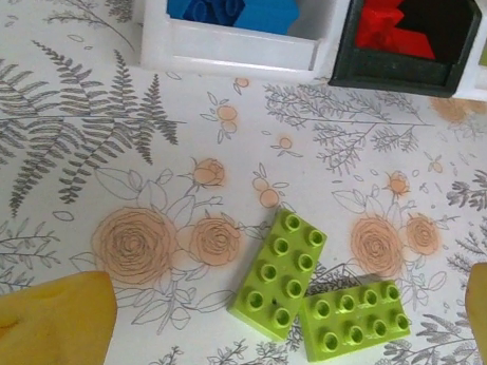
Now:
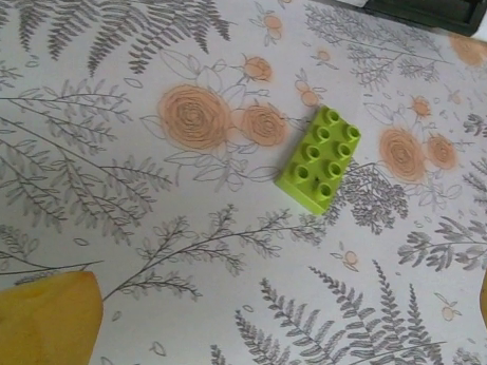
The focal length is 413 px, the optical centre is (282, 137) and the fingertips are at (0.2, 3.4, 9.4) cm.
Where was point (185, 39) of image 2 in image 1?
[125, 152]
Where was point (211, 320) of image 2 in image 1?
out of view
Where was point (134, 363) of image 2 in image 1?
out of view
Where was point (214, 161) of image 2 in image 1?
[157, 296]
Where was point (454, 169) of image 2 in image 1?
[438, 252]
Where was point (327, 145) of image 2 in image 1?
[286, 258]
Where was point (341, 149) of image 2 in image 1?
[302, 261]
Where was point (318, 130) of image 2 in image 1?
[275, 242]
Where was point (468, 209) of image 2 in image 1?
[454, 299]
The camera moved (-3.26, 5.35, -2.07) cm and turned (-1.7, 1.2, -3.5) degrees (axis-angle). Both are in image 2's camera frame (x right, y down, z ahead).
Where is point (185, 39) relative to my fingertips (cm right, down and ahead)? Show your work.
Match in image 1: (125, 152)
Lens distortion: small
Without the rotation = (125, 152) rotated by (1.7, -1.2, 3.5) degrees = (115, 130)
Disparity in y = 130 - 39 = 91 px
Pixels from centre = 130 - 137 = -7 px
Depth = (focal length × move down - pixels from centre × move ahead) / disparity = (413 × 5.35 - (-7) × (-2.07)) / 91 = (2209.55 - 14.49) / 91 = 2195.06 / 91 = 24.1 cm
Right of the camera = (x - centre x) × depth / focal length = (185 - 282) × 24.1 / 413 = -5.7 cm
Down from the camera = (y - centre y) × depth / focal length = (39 - 137) × 24.1 / 413 = -5.7 cm
From the fingertips = (right, down, depth) - fingertips = (-5.7, -5.7, 24.1) - (0.2, 3.4, 9.4) = (-5.9, -9.1, 14.7) cm
Between the fingers? no
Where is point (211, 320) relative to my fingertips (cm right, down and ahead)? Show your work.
Match in image 1: out of view, so can't triangulate
Depth ≈ 18.3 cm
Right of the camera = (x - centre x) × depth / focal length = (211 - 282) × 18.3 / 413 = -3.1 cm
Down from the camera = (y - centre y) × depth / focal length = (320 - 137) × 18.3 / 413 = 8.1 cm
From the fingertips = (right, down, depth) - fingertips = (-3.1, 8.1, 18.3) - (0.2, 3.4, 9.4) = (-3.3, 4.7, 8.9) cm
Between the fingers? no
